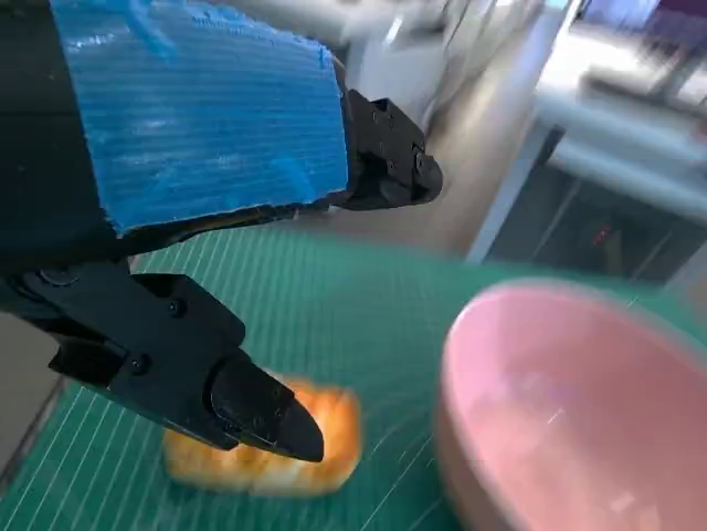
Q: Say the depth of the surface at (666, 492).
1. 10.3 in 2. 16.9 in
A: 1
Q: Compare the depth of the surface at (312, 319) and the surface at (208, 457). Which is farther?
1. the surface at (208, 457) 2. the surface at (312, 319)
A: 2
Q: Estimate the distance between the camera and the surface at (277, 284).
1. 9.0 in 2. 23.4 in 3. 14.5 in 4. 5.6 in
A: 3
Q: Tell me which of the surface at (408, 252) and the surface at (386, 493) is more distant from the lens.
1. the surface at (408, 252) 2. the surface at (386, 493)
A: 1
